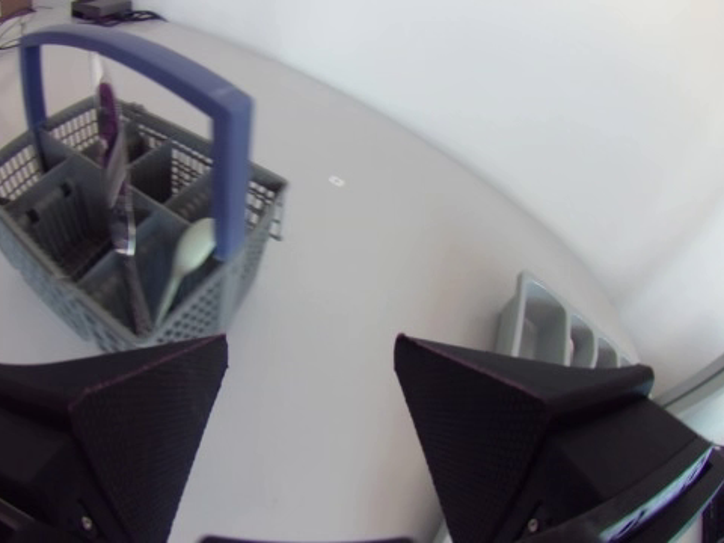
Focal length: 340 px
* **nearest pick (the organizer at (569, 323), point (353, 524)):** point (353, 524)
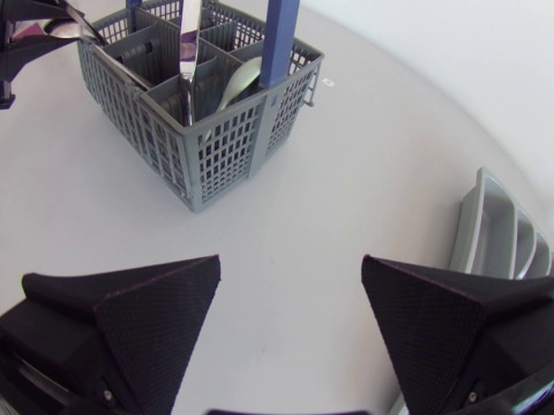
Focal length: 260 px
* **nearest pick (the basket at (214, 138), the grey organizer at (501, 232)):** the basket
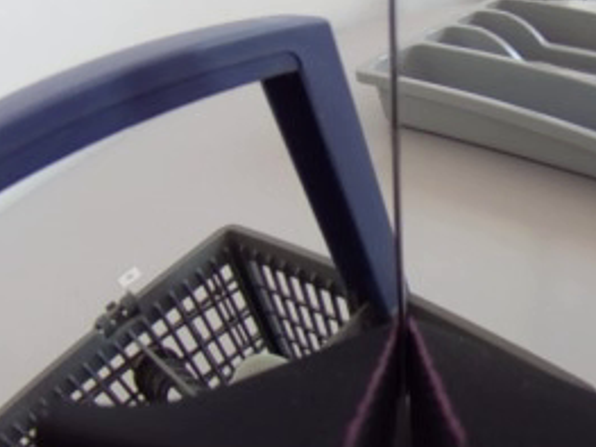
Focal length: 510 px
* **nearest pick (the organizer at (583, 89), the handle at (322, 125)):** the handle
